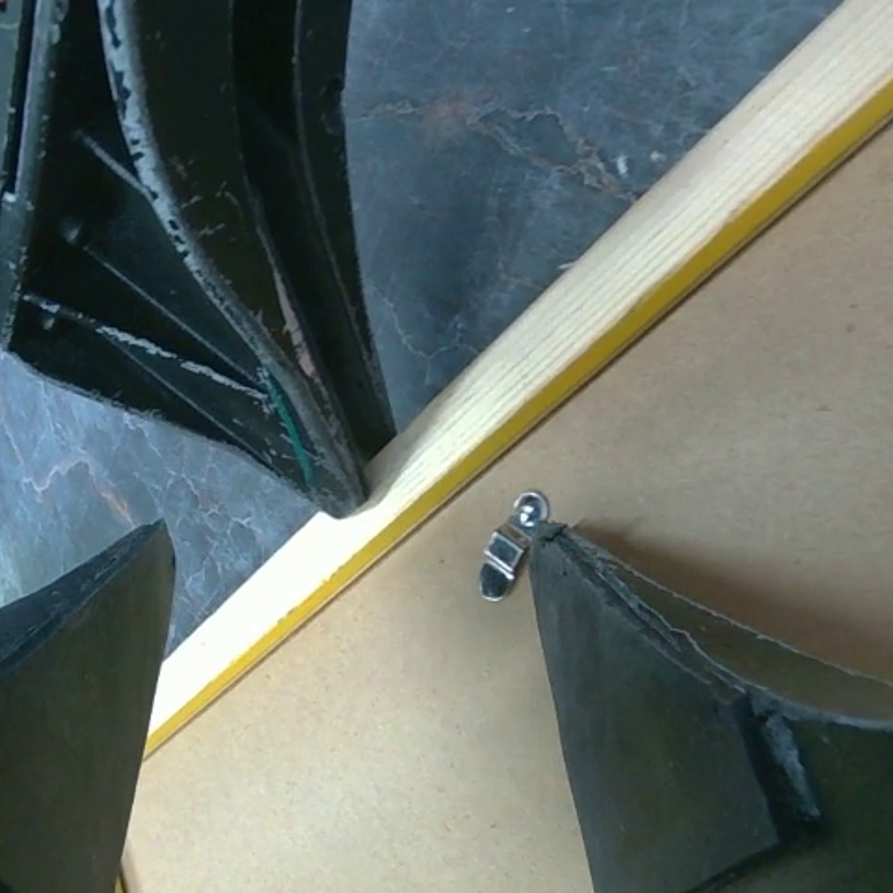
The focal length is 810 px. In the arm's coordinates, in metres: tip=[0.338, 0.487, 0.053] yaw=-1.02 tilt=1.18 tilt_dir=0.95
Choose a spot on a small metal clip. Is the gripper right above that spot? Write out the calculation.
Small metal clip: pixel (523, 506)
Where the gripper would land: (450, 541)
Offset right in the picture ≈ 0.019 m
Offset up in the picture ≈ 0.006 m
Picture right, in the arm's axes = (cos(yaw), sin(yaw)) = (cos(-1.02), sin(-1.02)) = (0.523, -0.852)
Picture up, in the arm's axes = (-sin(yaw), cos(yaw)) = (0.852, 0.523)
Move = offset right × picture right + offset up × picture up = 0.019 × (0.523, -0.852) + 0.006 × (0.852, 0.523) = (0.015, -0.013) m
Target = tip + move = (0.338, 0.487) + (0.015, -0.013) = (0.353, 0.474) m
Distance to move = √(0.015² + (-0.013)²) = 0.01985 m
Lined up (within 0.02 m)? 0.01985 < 0.02, so yes
